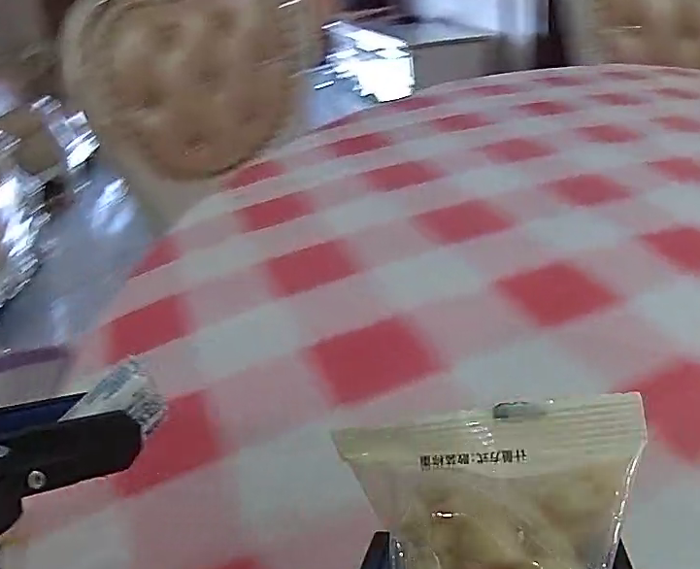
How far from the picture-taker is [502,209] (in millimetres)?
430

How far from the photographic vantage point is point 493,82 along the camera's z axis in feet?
2.616

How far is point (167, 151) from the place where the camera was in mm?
1126

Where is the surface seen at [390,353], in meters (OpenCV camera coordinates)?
(0.021, 0.035, 0.304)

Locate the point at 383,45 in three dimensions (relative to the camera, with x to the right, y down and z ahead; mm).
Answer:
(131, -1443, 3402)

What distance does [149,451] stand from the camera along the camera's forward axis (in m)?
0.274

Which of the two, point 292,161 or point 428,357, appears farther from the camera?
point 292,161

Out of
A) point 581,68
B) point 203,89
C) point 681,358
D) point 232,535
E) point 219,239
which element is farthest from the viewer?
point 203,89

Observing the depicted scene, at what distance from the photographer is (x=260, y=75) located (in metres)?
1.209

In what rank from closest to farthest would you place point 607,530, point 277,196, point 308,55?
point 607,530, point 277,196, point 308,55

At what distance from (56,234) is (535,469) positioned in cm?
349.0

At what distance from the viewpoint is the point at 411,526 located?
10.4 centimetres

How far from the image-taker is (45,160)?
10.445 ft

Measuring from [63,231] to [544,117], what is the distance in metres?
3.112

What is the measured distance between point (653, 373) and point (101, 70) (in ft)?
3.529

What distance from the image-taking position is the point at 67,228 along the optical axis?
3.172 meters

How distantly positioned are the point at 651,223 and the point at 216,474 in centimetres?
33.2

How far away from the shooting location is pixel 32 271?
2.567 m

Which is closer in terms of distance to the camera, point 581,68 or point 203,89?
point 581,68

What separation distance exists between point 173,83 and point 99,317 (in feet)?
2.710

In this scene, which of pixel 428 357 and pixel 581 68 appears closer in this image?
pixel 428 357

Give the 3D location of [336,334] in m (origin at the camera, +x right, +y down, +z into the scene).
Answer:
(-0.007, 0.027, 0.326)

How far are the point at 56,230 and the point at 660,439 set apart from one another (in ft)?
11.565
